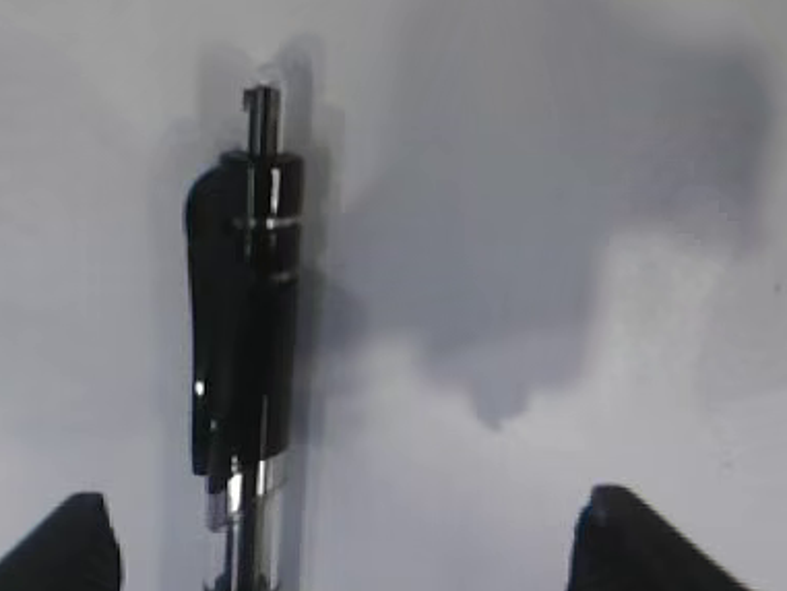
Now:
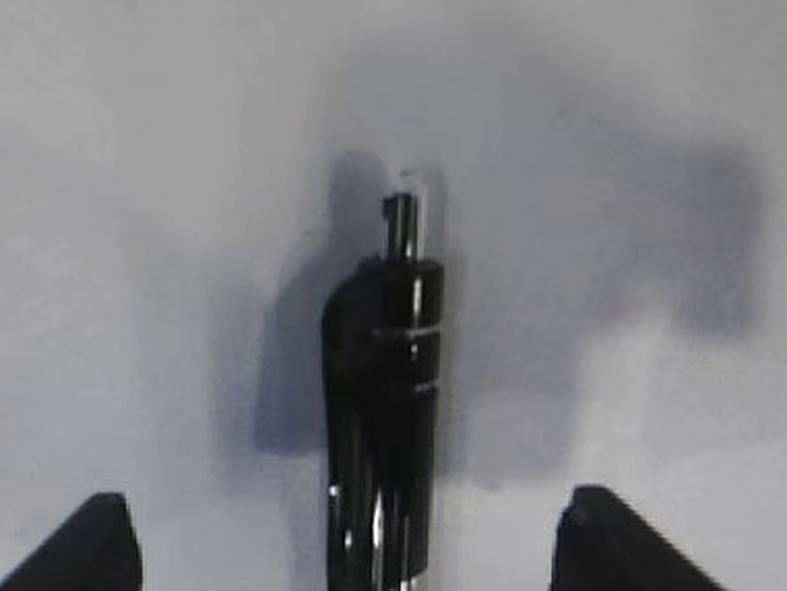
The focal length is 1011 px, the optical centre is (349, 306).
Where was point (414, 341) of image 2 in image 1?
[273, 232]
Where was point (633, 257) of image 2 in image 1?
[493, 158]
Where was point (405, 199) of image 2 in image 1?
[265, 92]
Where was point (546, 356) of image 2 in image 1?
[408, 252]
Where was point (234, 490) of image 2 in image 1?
[107, 371]
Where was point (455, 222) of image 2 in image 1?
[322, 117]
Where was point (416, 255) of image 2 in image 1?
[276, 147]
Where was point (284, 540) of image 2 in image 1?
[155, 421]
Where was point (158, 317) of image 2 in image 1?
[31, 199]
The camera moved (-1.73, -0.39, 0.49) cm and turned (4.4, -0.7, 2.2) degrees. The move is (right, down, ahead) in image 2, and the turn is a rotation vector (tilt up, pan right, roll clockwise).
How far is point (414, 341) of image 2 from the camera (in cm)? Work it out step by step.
In image 1: (273, 232)
Lens distortion: small
With the camera's turn undone = (273, 232) rotated by (-4.4, 0.7, -2.2) degrees = (284, 313)
Shift in x = 284 - 414 = -130 px
Pixels from centre = 284 - 349 = -65 px
Depth = (focal length * move right - pixels from centre * move ahead) / shift = (1011 * (-1.73) - (-65) * 0.49) / (-130) = (-1749.03 - (-31.85)) / (-130) = -1717.18 / (-130) = 13.2 cm
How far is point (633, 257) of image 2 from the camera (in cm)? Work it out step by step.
In image 1: (493, 158)
Lens distortion: small
With the camera's turn undone = (493, 158) rotated by (-4.4, 0.7, -2.2) degrees = (500, 231)
Shift in x = 500 - 633 = -133 px
Pixels from centre = 500 - 349 = 151 px
Depth = (focal length * move right - pixels from centre * move ahead) / shift = (1011 * (-1.73) - 151 * 0.49) / (-133) = (-1749.03 - 73.99) / (-133) = -1823.02 / (-133) = 13.7 cm
